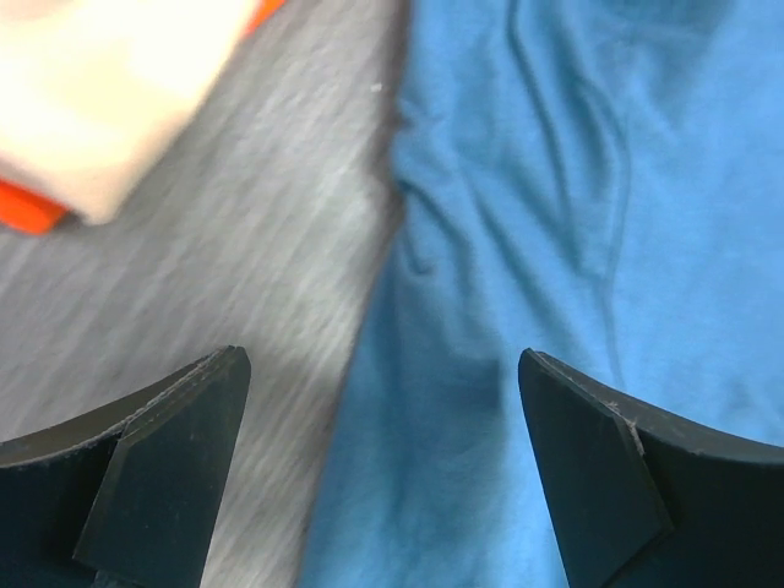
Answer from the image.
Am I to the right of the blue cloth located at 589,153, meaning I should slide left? no
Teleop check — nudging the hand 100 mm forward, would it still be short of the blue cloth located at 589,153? no
